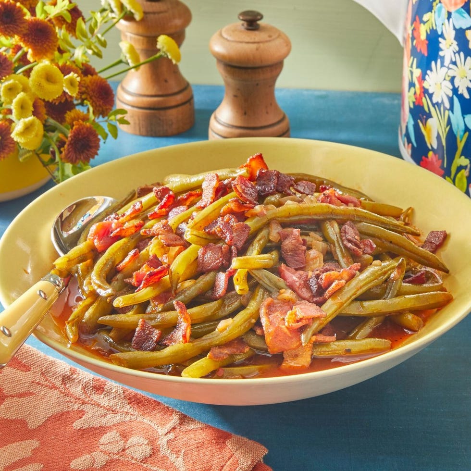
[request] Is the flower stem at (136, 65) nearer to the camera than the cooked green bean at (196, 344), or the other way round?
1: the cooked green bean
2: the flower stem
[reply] 1
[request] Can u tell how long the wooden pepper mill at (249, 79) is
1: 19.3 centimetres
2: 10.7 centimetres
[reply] 2
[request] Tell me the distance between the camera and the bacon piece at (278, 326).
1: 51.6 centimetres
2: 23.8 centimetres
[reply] 1
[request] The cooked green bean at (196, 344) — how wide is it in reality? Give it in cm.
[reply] 0.8 centimetres
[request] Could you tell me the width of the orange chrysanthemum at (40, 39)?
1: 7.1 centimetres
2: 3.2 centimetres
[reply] 2
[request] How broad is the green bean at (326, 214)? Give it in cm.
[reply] 1.0 centimetres
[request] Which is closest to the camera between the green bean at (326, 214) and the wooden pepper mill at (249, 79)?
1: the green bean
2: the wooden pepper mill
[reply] 1
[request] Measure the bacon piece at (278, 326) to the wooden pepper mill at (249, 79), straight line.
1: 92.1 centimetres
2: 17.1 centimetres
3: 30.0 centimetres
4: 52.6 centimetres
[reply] 3
